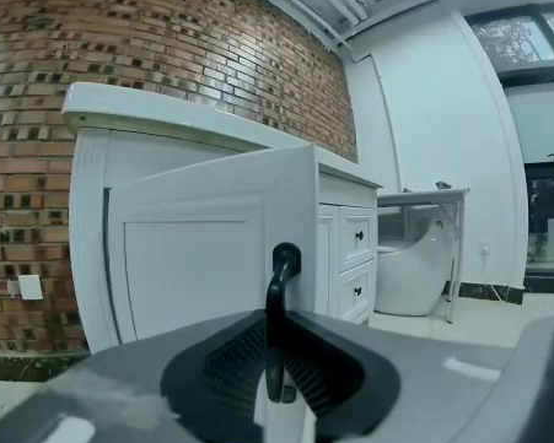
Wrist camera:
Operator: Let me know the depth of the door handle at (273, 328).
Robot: ~4.1 in
